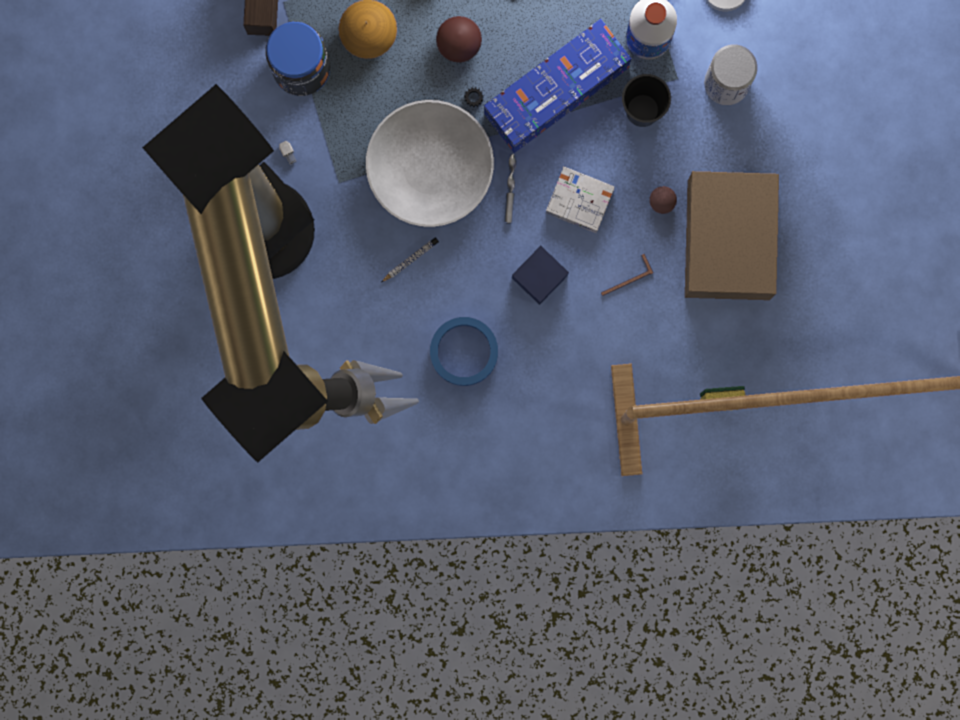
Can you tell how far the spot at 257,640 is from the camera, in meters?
Around 4.55 m
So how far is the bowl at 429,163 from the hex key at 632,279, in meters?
Around 0.34 m
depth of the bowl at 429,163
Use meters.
Around 3.73 m
